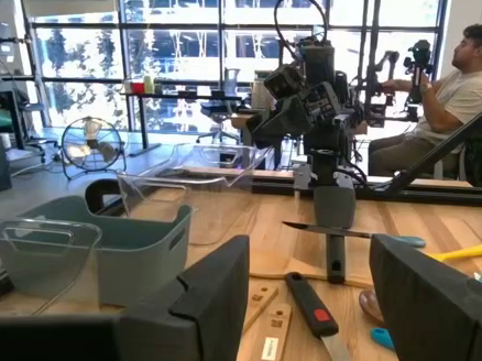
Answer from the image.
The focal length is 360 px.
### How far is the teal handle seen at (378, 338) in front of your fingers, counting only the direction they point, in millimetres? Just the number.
184

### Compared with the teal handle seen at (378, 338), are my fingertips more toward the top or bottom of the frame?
top

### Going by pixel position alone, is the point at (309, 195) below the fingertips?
no

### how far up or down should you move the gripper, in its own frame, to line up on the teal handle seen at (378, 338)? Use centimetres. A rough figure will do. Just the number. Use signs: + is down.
20

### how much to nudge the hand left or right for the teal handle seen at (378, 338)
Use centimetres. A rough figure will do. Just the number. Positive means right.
9

